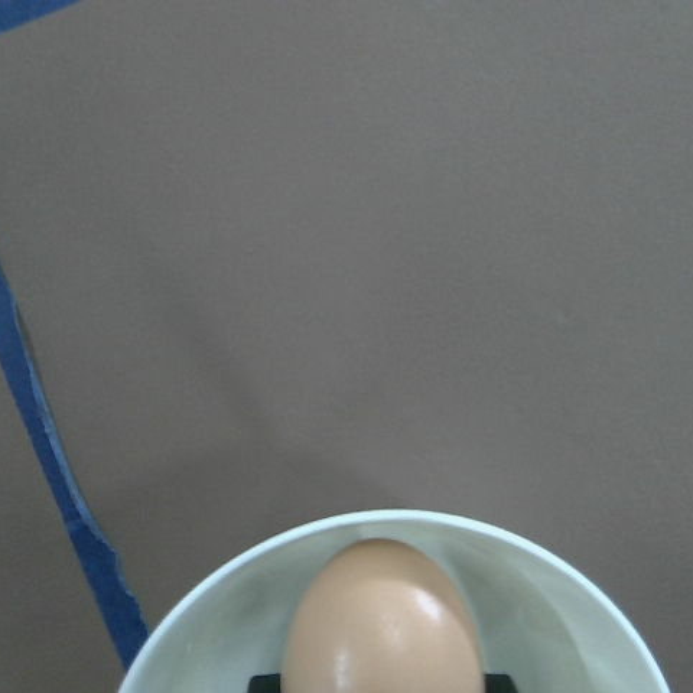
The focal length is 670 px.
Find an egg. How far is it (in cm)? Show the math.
Pixel: (383, 624)
Edge pixels: (295, 615), (469, 615)
Span in pixels = 469 - 295 = 174 px
Physical span ≈ 4.1 cm
Distance from the camera = focal length · physical span / span in pixels = 670 · 4.1 / 174 = 15.8 cm
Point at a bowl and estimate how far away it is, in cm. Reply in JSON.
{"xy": [553, 631], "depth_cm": 16.4}
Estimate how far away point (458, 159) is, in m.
0.187
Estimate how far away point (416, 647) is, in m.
0.144
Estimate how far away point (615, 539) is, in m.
0.184
